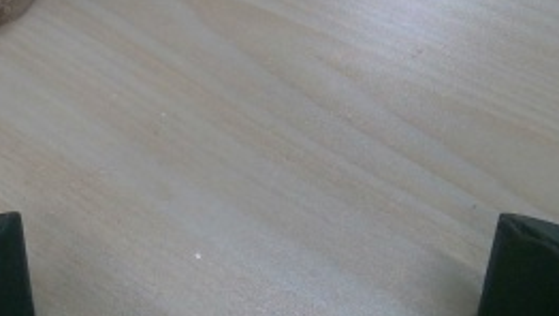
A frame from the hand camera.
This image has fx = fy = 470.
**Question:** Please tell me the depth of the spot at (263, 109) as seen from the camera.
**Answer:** 124 mm

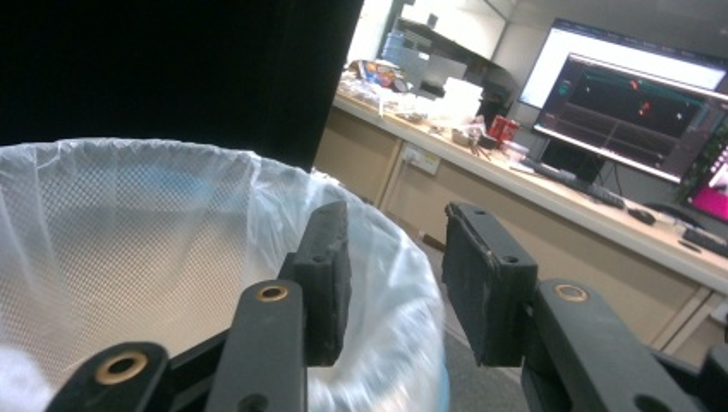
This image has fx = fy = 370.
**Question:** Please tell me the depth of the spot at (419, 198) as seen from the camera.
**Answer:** 1535 mm

